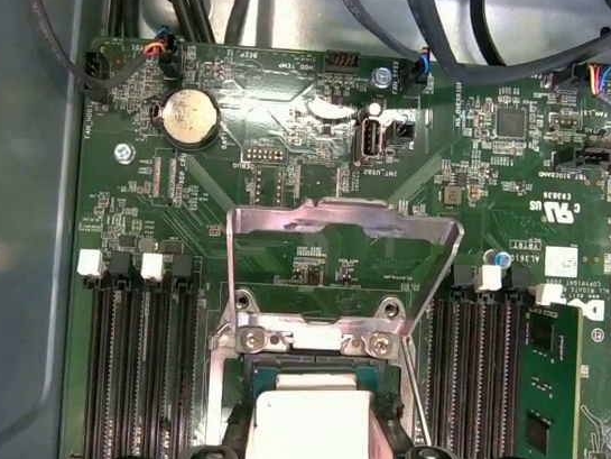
Query: Is the spot at (x=369, y=457) further away from the camera than the spot at (x=596, y=358)?
Result: no
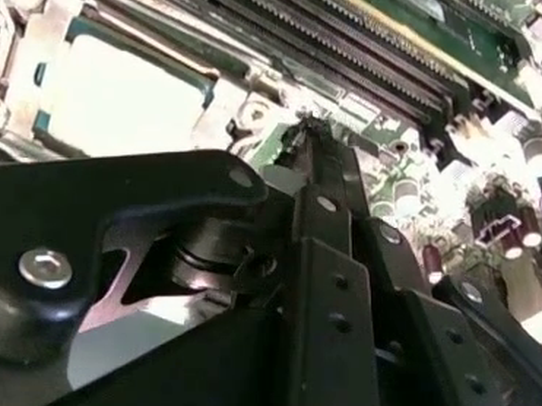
Query: Is the spot at (x=409, y=136) further away from the camera than the spot at (x=472, y=355)?
Result: yes
